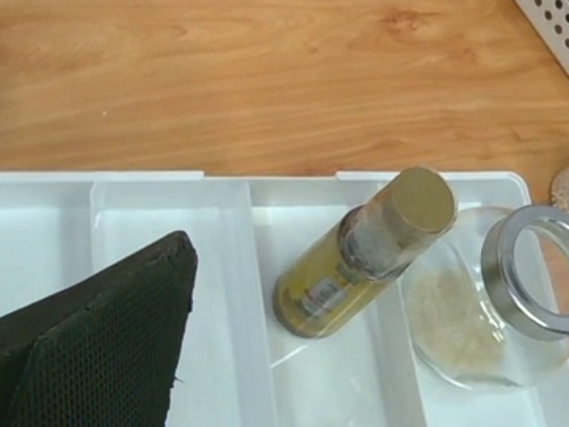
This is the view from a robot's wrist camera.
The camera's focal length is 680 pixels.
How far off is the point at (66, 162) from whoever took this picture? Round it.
around 39cm
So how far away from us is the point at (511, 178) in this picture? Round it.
around 43cm
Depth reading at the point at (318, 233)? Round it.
around 42cm
